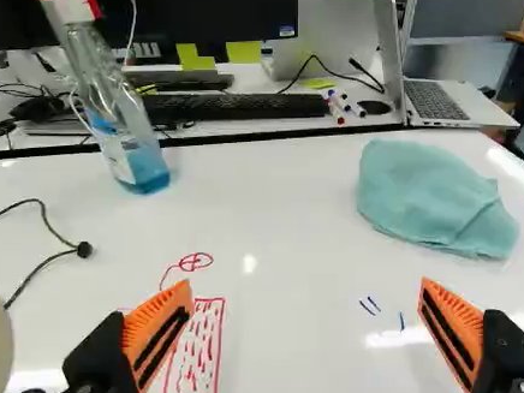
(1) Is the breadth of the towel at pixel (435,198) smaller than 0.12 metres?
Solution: nope
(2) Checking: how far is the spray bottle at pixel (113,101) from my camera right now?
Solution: 0.356 metres
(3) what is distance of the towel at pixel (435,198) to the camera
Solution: 0.358 metres
